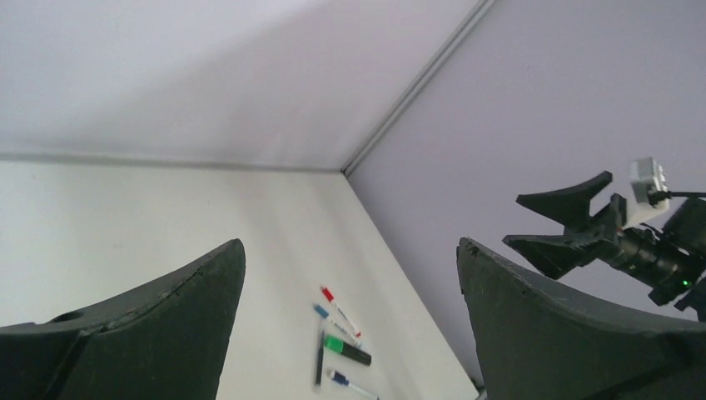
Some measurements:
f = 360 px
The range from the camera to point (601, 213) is 17.8 inches.
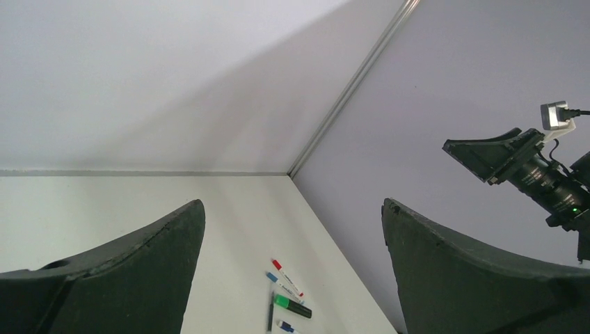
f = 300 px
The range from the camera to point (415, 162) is 36.5 inches.
